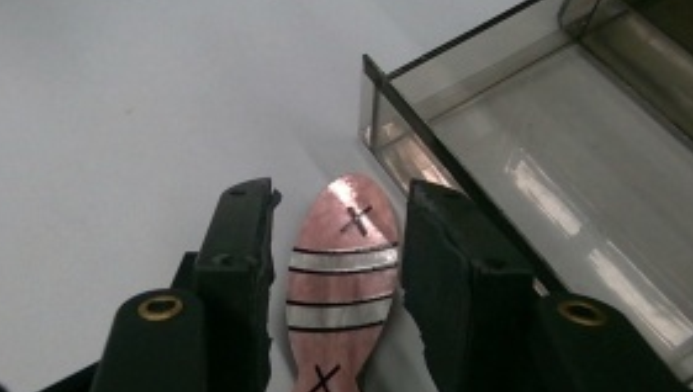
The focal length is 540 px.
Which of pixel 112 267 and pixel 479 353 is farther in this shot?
pixel 112 267

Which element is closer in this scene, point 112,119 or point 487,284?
point 487,284

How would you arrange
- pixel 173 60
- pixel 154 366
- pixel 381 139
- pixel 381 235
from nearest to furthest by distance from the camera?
pixel 154 366 < pixel 381 235 < pixel 381 139 < pixel 173 60

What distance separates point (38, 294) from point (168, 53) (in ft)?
0.24

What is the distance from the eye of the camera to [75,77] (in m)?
0.14

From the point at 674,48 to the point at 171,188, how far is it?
0.14m

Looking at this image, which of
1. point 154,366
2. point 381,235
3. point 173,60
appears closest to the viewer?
point 154,366

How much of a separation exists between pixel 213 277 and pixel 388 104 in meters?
0.06

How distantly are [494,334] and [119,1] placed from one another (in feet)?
0.48

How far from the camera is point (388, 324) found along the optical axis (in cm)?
10.0

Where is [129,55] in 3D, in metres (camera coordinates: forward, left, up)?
(0.148, 0.063, 0.041)

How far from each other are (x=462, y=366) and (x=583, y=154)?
0.08 meters

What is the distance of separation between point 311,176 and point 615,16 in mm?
95

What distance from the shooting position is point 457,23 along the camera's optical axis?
0.16 metres

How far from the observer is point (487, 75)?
0.14m

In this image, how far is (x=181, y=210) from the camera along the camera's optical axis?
126 mm

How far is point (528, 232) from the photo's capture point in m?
0.13

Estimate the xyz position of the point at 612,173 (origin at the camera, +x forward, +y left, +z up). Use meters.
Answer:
(0.135, -0.063, 0.005)

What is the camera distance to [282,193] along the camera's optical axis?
12.9 centimetres

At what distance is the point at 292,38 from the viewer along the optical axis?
0.502 ft

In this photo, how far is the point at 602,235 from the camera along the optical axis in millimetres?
127

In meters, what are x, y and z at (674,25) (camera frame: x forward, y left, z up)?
(0.155, -0.088, 0.046)

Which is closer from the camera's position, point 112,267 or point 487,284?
point 487,284
